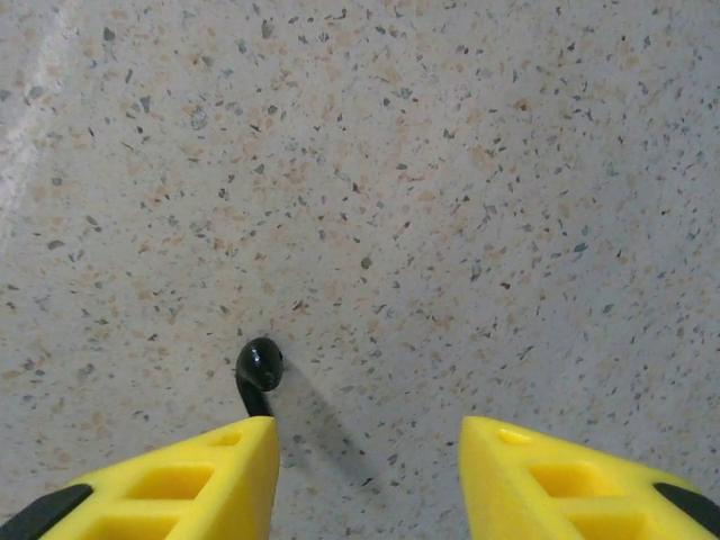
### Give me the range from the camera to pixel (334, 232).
133 mm.

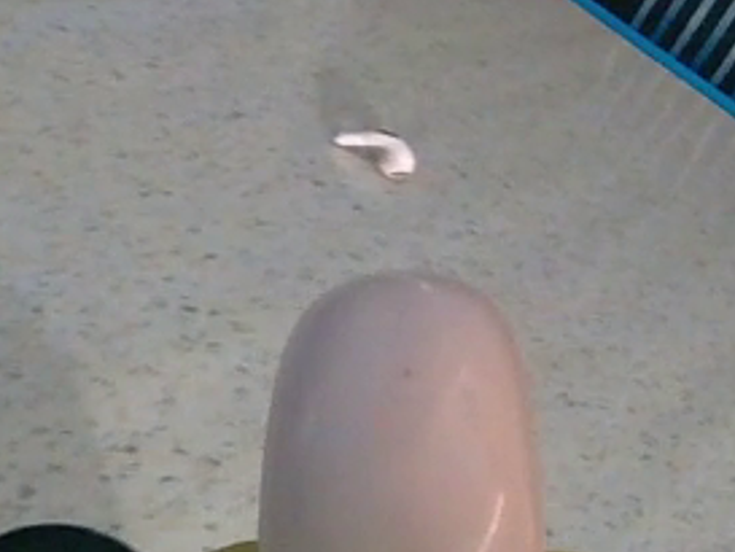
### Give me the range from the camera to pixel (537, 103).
550 mm.

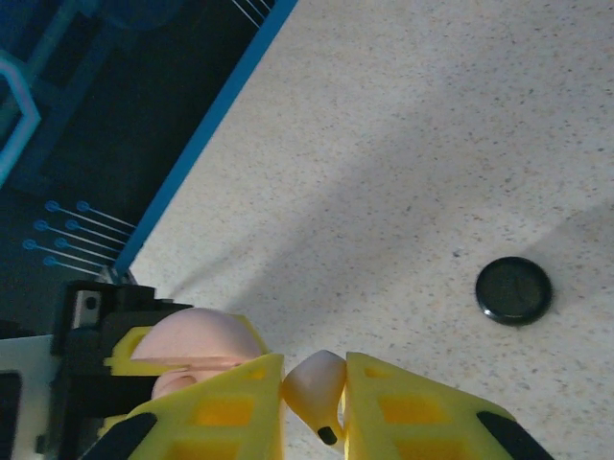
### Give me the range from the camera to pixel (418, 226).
338 mm.

